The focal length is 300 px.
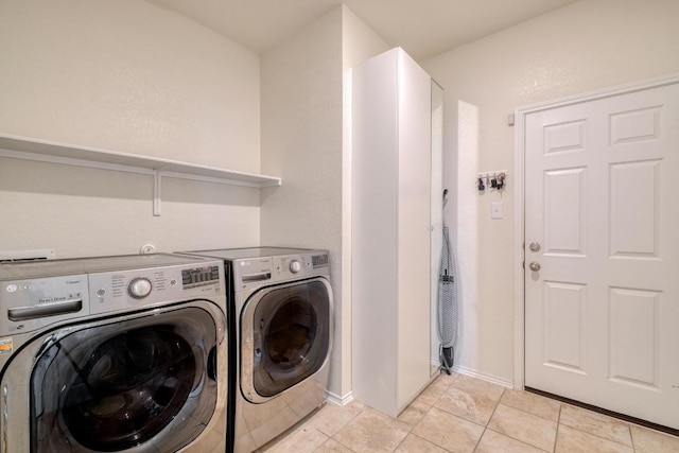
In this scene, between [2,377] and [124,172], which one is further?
[124,172]

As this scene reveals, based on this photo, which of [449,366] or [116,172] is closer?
[116,172]

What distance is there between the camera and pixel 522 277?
2.04 meters

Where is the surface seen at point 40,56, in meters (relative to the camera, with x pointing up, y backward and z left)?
(0.86, -1.50, 1.51)

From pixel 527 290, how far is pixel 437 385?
920 mm

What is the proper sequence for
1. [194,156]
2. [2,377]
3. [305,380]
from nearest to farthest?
1. [2,377]
2. [305,380]
3. [194,156]

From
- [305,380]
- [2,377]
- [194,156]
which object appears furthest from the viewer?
[194,156]

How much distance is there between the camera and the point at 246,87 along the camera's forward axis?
7.82 feet

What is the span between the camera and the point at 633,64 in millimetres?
1710

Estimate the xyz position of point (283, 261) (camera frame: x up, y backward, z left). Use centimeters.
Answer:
(-19, -158, 30)

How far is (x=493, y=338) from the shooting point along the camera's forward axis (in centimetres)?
215

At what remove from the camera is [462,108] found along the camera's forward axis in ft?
7.55

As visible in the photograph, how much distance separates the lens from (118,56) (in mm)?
1732

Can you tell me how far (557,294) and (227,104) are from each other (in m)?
2.69

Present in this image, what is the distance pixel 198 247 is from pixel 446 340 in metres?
1.95

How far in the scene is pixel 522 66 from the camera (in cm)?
205

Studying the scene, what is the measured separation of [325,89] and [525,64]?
1398mm

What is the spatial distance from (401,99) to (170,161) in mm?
1386

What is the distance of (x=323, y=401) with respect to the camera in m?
1.79

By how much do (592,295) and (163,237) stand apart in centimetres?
272

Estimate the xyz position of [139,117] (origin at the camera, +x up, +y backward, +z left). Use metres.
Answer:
(0.67, -1.82, 1.23)

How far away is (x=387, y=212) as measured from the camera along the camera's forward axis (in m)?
1.79
